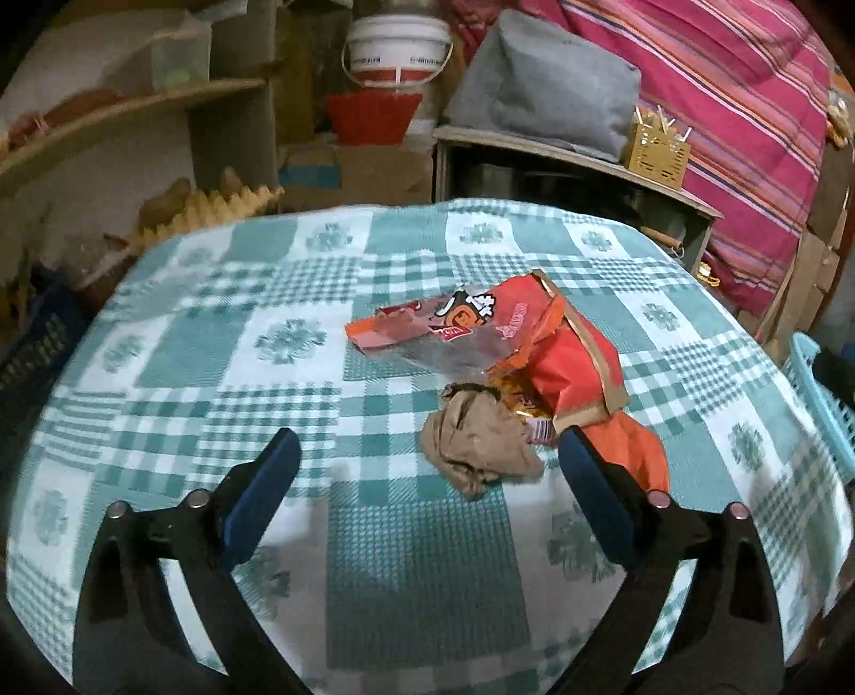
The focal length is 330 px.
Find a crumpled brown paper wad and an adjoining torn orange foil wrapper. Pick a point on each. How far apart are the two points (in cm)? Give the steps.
Crumpled brown paper wad: at (475, 449), depth ≈ 12.2 cm
Adjoining torn orange foil wrapper: at (566, 364), depth ≈ 15.0 cm
Offset across the image ≈ 5.7 cm
Depth offset = 15.0 − 12.2 = 2.8 cm
Straight-line distance = √(offset across the image² + depth offset²) = √(5.7² + 2.8²) = 6.4 cm
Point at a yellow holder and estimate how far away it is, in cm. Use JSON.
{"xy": [659, 155], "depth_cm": 55.6}
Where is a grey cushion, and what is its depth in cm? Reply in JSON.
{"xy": [540, 89], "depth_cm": 58.7}
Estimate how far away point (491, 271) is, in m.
0.289
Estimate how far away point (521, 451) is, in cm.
12.4
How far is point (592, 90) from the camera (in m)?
0.539
